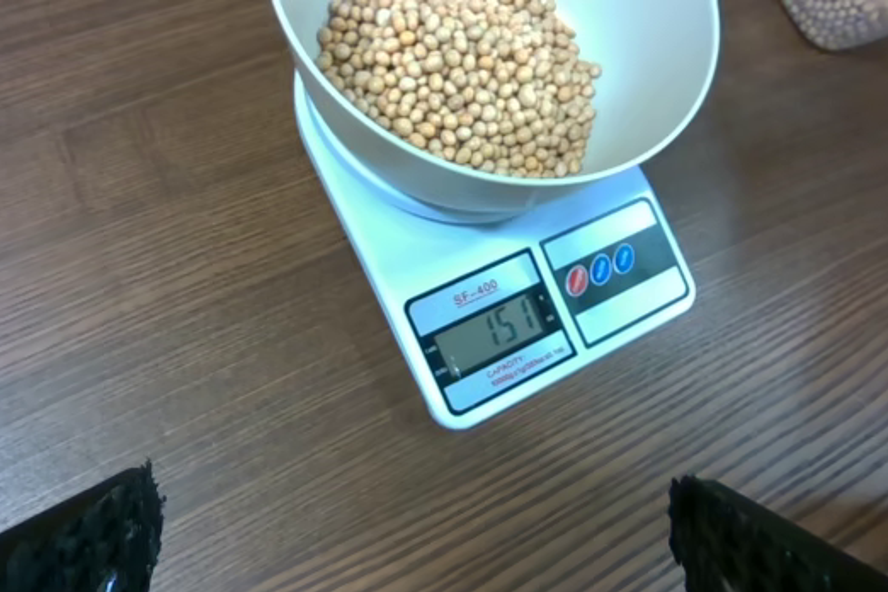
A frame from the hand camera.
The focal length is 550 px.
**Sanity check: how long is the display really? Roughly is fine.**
~48 millimetres.

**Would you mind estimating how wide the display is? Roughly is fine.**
~20 millimetres.

